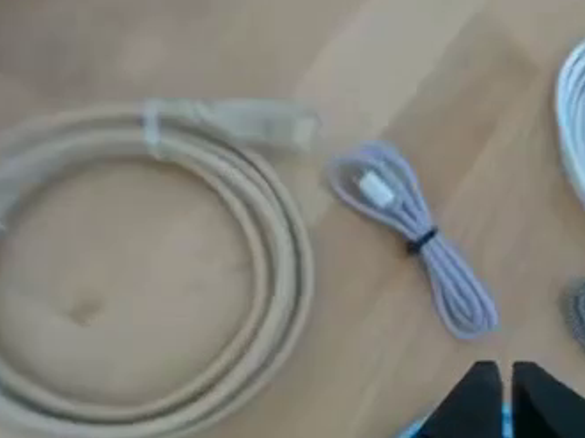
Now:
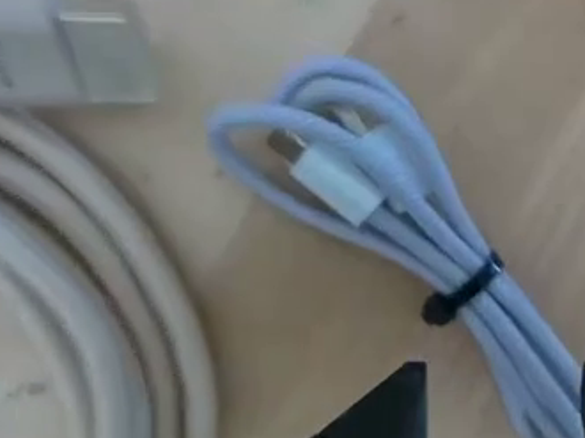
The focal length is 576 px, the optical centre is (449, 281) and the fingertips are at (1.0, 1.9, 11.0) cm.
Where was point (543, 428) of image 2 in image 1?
[455, 308]
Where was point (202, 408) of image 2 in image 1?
[313, 277]
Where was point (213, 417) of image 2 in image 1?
[313, 282]
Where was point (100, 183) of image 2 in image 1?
[280, 181]
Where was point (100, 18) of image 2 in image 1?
[308, 119]
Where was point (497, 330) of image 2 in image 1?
[437, 256]
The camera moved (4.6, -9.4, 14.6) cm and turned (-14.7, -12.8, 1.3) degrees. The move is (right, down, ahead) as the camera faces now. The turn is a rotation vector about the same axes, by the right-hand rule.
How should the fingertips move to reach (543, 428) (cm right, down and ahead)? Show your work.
Same point in image 1: (455, 308)
Lens distortion: small
Without the rotation = (455, 308) rotated by (14.7, 12.8, -1.3) degrees = (587, 155)
Parallax in y = 155 - 428 = -273 px
Pixels from centre = 155 - 281 = -126 px
Depth = (focal length * move down - pixels from centre * move ahead) / parallax = (576 * (-9.4) - (-126) * 14.6) / (-273) = (-5414.4 - (-1839.6)) / (-273) = -3574.8 / (-273) = 13.1 cm
Right of the camera = (x - centre x) * depth / focal length = (543 - 449) * 13.1 / 576 = 2.1 cm
Down from the camera = (y - centre y) * depth / focal length = (428 - 281) * 13.1 / 576 = 3.3 cm
From the fingertips = (right, down, depth) - fingertips = (2.1, 3.3, 13.1) - (1.0, 1.9, 11.0) = (1.1, 1.4, 2.1) cm
Between the fingers? no
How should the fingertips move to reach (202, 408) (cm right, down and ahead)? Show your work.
Same point in image 1: (313, 277)
Lens distortion: small
Without the rotation = (313, 277) rotated by (14.7, 12.8, -1.3) degrees = (441, 129)
Parallax in y = 129 - 408 = -279 px
Pixels from centre = 129 - 281 = -152 px
Depth = (focal length * move down - pixels from centre * move ahead) / parallax = (576 * (-9.4) - (-152) * 14.6) / (-279) = (-5414.4 - (-2219.2)) / (-279) = -3195.2 / (-279) = 11.5 cm
Right of the camera = (x - centre x) * depth / focal length = (202 - 449) * 11.5 / 576 = -4.9 cm
Down from the camera = (y - centre y) * depth / focal length = (408 - 281) * 11.5 / 576 = 2.5 cm
From the fingertips = (right, down, depth) - fingertips = (-4.9, 2.5, 11.5) - (1.0, 1.9, 11.0) = (-5.9, 0.6, 0.5) cm
Between the fingers? no
